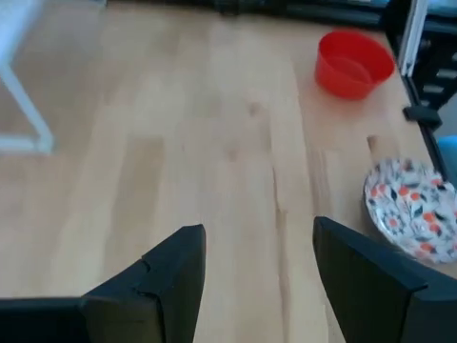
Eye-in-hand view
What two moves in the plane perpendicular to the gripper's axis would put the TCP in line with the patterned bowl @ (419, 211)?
22 cm to the right, 11 cm down.
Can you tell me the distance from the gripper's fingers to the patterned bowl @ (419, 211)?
Roughly 34 cm.
